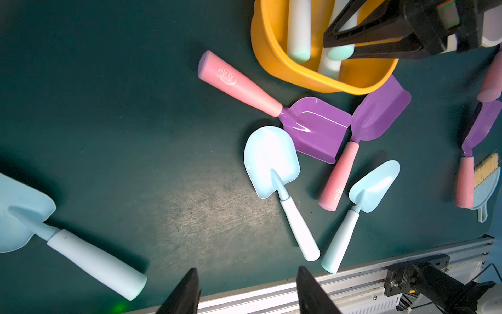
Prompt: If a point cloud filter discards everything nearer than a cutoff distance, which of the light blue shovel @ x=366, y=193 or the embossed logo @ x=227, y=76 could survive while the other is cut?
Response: The light blue shovel

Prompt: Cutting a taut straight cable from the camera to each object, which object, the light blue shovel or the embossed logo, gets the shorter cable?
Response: The embossed logo

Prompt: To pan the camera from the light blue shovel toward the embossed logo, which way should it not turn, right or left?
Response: Right

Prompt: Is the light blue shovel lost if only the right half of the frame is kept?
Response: No

